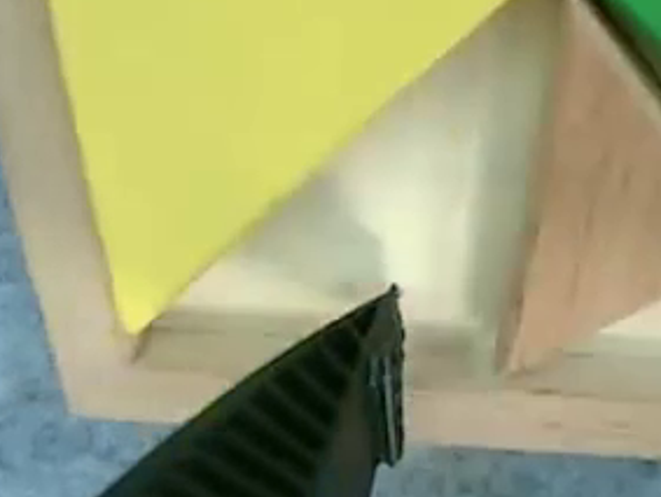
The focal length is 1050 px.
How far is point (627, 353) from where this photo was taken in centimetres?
12.3

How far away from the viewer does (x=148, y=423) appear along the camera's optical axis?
5.84 inches

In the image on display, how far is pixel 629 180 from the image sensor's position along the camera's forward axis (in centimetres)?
10.1

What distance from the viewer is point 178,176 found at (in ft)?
0.37

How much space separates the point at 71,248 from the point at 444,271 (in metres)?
0.04

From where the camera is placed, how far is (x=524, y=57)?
0.10 meters

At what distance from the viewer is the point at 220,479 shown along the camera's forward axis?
0.323ft

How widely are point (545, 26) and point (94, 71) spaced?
0.150ft

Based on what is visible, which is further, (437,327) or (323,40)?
(437,327)

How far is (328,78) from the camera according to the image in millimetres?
102

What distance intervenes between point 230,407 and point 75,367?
3.6 cm

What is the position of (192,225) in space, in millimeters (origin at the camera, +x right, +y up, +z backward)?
(-15, 3, -116)

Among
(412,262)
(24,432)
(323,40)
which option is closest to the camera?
(323,40)

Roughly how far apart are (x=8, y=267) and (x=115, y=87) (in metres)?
0.04

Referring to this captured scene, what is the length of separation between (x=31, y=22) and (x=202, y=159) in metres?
0.02

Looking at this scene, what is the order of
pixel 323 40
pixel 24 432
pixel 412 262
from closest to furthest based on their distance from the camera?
pixel 323 40, pixel 412 262, pixel 24 432

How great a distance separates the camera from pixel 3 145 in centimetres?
11.9

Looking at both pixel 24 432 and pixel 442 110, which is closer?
pixel 442 110

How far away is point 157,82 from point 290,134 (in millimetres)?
14

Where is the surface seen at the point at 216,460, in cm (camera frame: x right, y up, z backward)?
(-1.0, -1.9, -10.0)

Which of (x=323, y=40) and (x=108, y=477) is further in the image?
(x=108, y=477)

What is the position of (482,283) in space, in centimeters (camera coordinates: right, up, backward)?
(1.8, -0.4, -12.2)

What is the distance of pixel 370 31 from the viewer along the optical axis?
0.322ft
